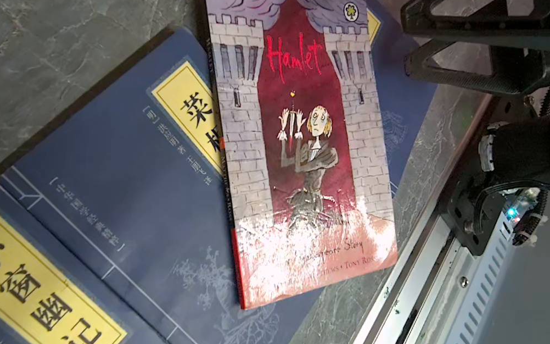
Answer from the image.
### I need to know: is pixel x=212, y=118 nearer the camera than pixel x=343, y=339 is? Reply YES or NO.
YES.

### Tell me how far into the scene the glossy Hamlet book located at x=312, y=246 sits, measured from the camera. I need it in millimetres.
The camera is 255mm from the glossy Hamlet book located at x=312, y=246.

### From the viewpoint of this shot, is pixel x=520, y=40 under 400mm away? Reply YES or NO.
YES.

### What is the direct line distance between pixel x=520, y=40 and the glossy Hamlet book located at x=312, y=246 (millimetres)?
Straight line: 159mm.

